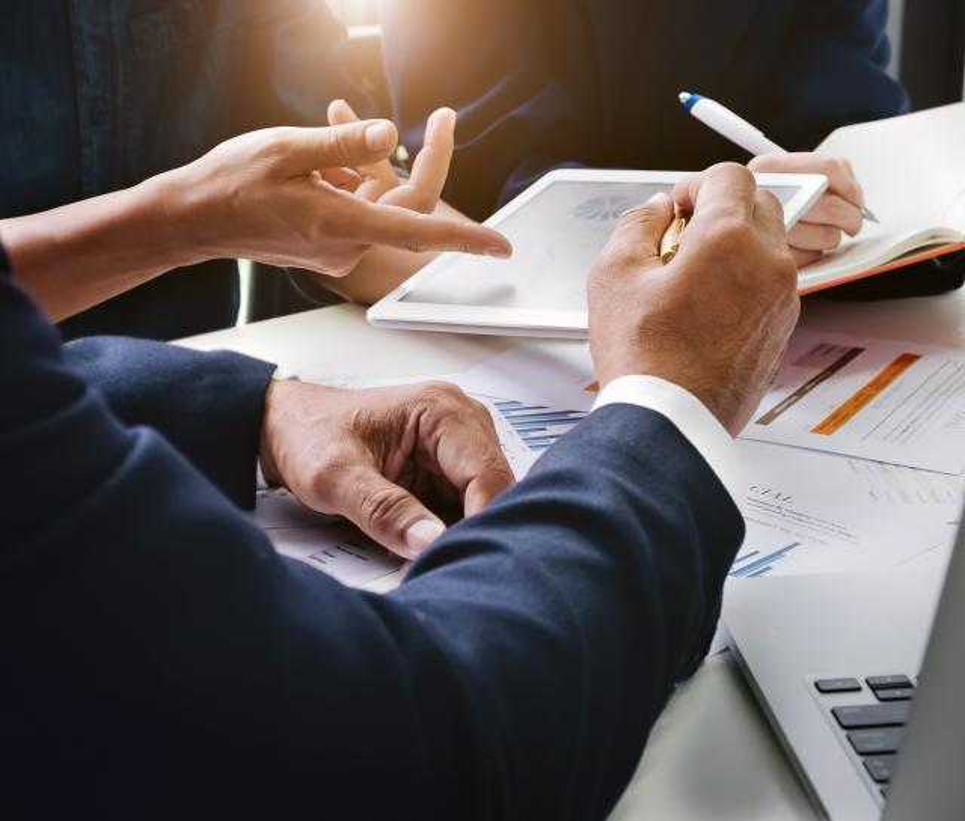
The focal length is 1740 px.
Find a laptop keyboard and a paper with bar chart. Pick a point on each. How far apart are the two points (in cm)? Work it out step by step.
Laptop keyboard: pixel (872, 719), depth ≈ 64.6 cm
Paper with bar chart: pixel (825, 517), depth ≈ 80.4 cm
Offset across the image ≈ 6.7 cm
Depth offset = 80.4 − 64.6 = 15.8 cm
Total distance = √(offset across the image² + depth offset²) = √(6.7² + 15.8²) = 17.2 cm
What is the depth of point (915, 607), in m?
0.712
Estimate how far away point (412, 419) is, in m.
0.822
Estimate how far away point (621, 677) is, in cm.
61.1
